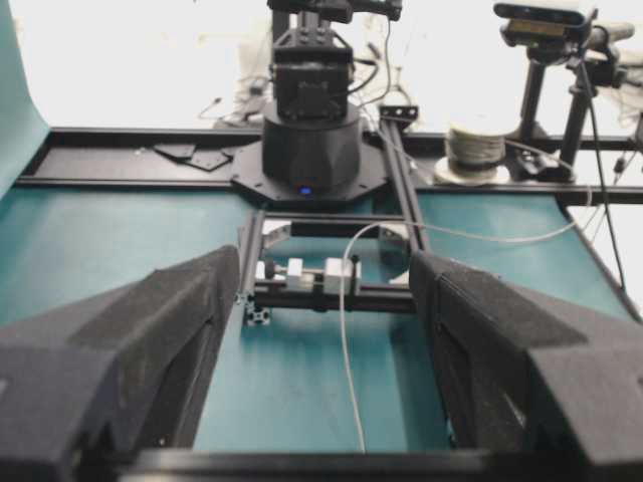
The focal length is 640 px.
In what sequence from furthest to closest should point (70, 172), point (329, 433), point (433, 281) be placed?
1. point (70, 172)
2. point (329, 433)
3. point (433, 281)

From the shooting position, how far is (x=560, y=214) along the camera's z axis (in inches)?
30.63

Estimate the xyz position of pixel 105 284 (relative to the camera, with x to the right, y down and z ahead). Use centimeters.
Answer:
(-20.3, 4.7, 63.3)

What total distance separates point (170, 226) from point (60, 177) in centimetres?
20.4

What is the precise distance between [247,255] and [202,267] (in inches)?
18.55

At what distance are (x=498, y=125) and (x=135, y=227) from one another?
1.520 ft

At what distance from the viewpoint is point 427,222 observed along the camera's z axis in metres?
0.76

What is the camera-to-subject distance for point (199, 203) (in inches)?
30.78

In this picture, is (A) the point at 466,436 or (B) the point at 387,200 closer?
(A) the point at 466,436

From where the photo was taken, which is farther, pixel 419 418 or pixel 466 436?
pixel 419 418

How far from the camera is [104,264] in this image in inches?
26.10

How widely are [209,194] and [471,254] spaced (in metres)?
0.33

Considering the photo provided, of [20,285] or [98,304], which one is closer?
[98,304]

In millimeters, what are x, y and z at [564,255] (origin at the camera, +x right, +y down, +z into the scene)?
(279, 21, 703)

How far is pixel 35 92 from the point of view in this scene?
3.768ft

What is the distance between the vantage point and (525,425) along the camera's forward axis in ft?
0.31

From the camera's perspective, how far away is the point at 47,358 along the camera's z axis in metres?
0.09

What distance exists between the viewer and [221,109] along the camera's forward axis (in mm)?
1098

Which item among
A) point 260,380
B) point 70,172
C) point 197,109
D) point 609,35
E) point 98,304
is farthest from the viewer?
point 197,109

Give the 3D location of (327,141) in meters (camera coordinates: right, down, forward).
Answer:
(0.019, -0.112, 0.746)

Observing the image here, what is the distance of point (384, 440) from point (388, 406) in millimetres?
34

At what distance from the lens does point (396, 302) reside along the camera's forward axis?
57.3 cm

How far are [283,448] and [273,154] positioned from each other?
0.40 meters
